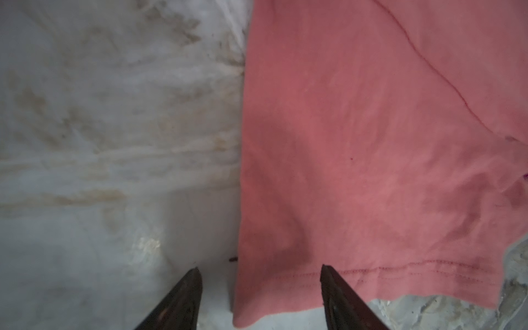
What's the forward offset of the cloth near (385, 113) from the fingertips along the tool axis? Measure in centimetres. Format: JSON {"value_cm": 5.1}
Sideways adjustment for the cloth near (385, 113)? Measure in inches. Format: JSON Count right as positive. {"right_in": 3.0}
